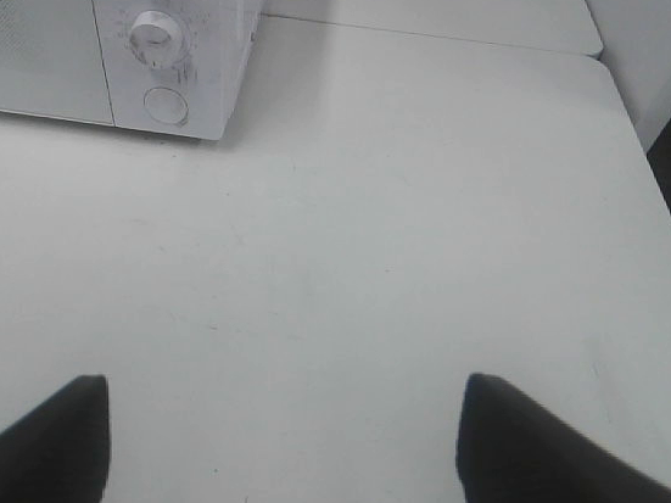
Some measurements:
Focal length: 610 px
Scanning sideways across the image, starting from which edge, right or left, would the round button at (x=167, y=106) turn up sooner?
left
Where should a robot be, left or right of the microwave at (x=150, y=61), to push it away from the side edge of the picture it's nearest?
left
